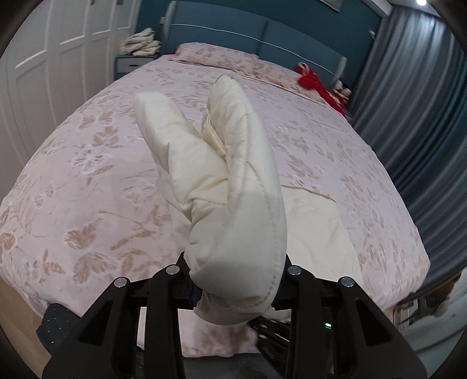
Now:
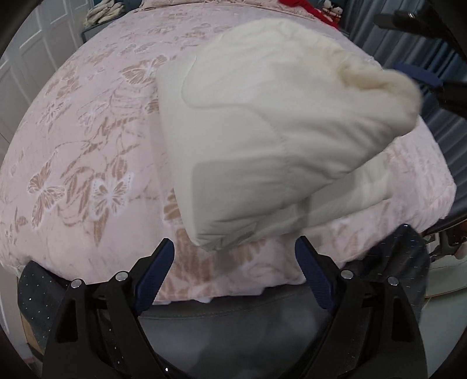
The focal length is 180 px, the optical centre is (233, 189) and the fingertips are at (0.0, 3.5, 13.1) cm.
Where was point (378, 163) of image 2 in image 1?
[354, 267]
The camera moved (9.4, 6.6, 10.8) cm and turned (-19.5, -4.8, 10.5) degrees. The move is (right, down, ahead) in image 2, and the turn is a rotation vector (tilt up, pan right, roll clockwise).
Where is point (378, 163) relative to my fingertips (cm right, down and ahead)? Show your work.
Match in image 1: (354, 267)
Lens distortion: too large to triangulate
Depth ≈ 18.2 cm
Right of the camera ≈ 19.4 cm
Down from the camera ≈ -3.5 cm
From the fingertips = (right, down, depth) - fingertips = (19.4, -3.5, 18.2) - (0.0, 3.5, 13.1) = (19.4, -7.0, 5.1) cm
If I closed now, would that point be between the fingertips? no
